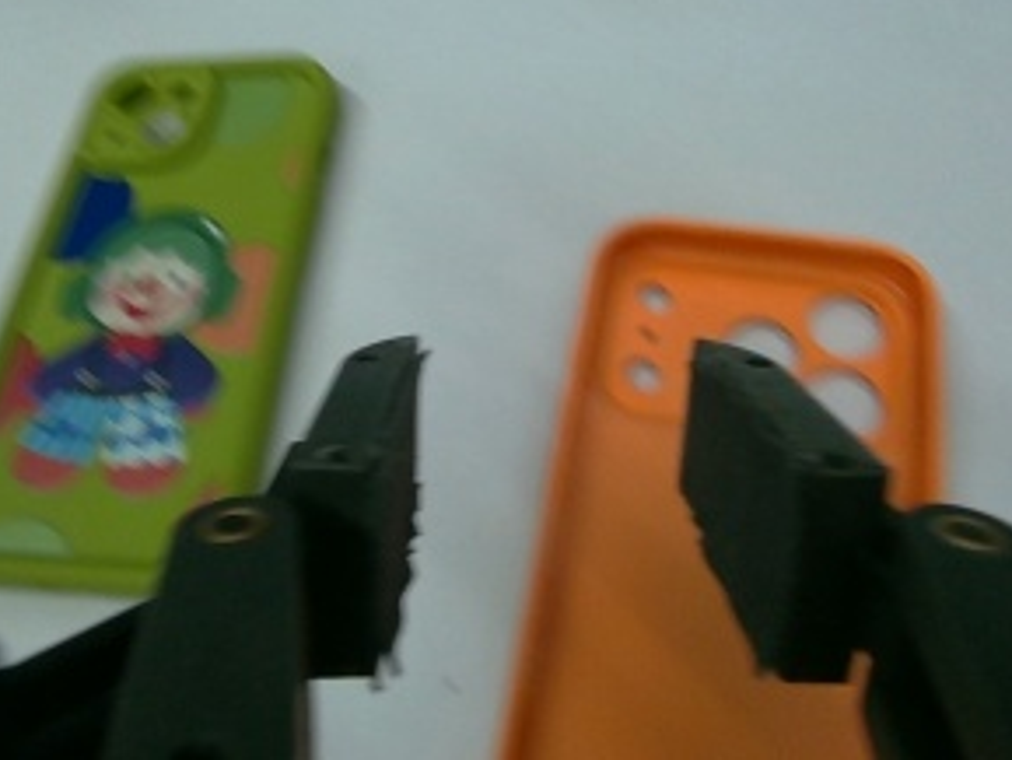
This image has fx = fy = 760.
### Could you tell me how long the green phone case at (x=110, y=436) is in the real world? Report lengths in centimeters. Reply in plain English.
Roughly 14.7 cm at its longest.

